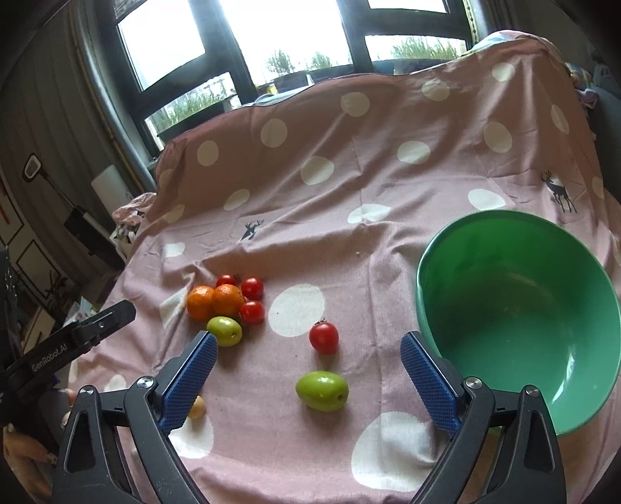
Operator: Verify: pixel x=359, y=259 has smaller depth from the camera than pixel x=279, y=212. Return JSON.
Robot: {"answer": true}
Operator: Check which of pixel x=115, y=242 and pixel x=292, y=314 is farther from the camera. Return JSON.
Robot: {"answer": "pixel x=115, y=242"}
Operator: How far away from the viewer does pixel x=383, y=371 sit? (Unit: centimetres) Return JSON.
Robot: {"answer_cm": 17.4}
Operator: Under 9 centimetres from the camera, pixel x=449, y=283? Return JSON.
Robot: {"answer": false}
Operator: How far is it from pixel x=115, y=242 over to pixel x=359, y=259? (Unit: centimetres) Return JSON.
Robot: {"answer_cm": 77.2}
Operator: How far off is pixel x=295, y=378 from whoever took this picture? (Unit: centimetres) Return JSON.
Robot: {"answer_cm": 20.6}
